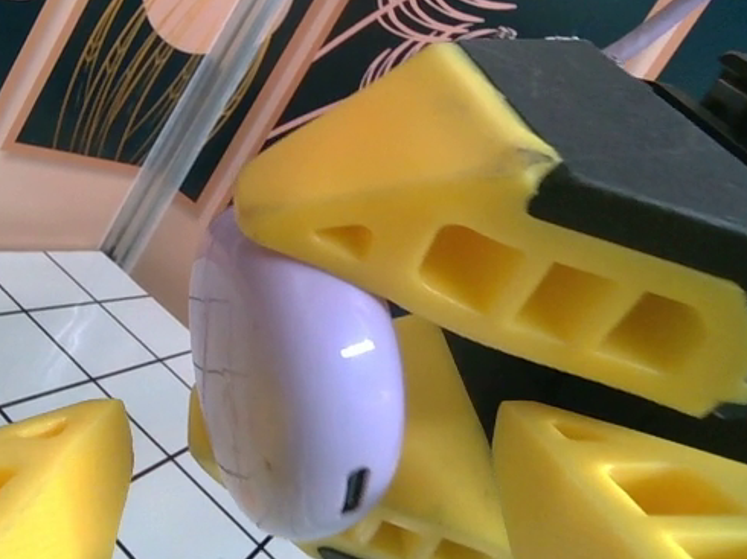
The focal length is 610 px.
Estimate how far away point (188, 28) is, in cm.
72.8
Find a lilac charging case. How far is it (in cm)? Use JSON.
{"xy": [298, 361], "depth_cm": 6.9}
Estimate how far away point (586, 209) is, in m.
0.06
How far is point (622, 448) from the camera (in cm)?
7.4
